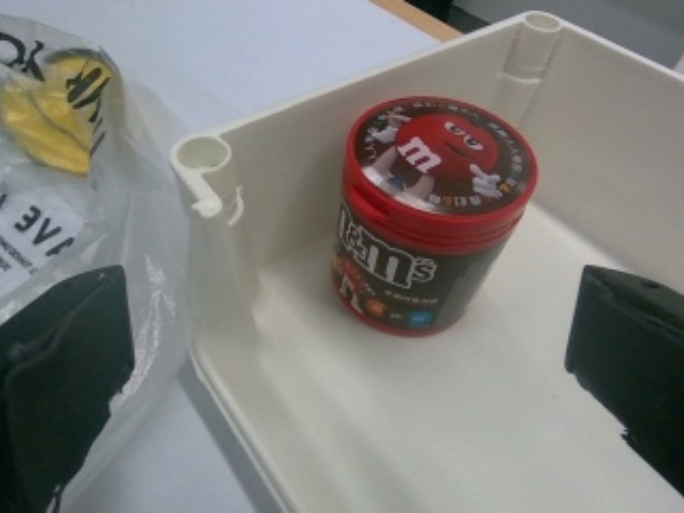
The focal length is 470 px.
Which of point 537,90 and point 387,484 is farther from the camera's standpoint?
point 537,90

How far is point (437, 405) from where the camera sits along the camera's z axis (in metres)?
0.181

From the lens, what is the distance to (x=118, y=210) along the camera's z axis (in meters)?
0.157

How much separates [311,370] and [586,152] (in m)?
0.167

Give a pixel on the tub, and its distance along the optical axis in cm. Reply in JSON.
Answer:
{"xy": [434, 214], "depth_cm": 14.2}

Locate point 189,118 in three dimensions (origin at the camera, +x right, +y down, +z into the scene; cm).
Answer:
(-9.4, -8.5, 27.8)

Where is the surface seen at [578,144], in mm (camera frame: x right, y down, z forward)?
(113, -54, 231)

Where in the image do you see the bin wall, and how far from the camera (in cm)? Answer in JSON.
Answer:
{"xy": [212, 214], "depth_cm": 12.5}

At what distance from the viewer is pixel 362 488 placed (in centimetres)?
16.0

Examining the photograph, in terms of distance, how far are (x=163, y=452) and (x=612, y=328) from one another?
5.72 inches

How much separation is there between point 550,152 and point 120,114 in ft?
0.683

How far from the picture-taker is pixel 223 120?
28.1cm

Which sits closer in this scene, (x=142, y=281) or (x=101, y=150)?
(x=142, y=281)

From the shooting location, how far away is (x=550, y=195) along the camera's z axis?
25.2cm

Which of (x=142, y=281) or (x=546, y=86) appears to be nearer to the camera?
(x=142, y=281)

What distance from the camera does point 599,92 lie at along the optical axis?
0.216 metres

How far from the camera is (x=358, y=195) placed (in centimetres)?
15.2

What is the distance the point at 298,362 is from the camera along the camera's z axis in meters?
0.185

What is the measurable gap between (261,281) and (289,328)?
0.027 meters
